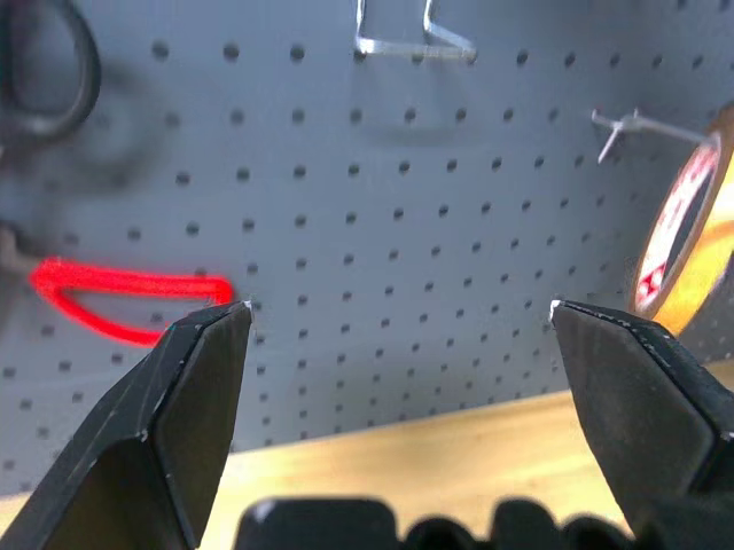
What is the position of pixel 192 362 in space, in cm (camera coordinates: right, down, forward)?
(-2.8, 1.4, 7.3)

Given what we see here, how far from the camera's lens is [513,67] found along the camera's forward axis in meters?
0.199

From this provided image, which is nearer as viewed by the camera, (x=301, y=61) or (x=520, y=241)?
(x=301, y=61)

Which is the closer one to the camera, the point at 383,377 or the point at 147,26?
the point at 147,26

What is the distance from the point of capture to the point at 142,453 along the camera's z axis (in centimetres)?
6.1

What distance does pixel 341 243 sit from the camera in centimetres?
23.0

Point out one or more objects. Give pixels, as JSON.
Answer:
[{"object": "bare wire hook", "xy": [430, 52]}, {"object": "yellow tape", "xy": [688, 240]}]

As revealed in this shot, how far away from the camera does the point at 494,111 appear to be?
0.209 m

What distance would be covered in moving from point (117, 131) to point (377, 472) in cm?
25.4

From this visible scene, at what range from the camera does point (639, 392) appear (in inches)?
3.00

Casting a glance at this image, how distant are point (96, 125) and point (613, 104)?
0.232 meters

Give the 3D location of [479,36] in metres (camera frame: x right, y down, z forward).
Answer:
(0.048, -0.101, 0.187)

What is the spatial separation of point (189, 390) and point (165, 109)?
0.456 ft

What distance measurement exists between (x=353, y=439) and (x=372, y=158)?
209 mm

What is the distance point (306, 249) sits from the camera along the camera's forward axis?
227 mm

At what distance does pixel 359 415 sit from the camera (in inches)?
12.59

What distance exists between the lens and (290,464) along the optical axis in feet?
1.005

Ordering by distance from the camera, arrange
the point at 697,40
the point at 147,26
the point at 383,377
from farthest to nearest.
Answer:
1. the point at 383,377
2. the point at 697,40
3. the point at 147,26
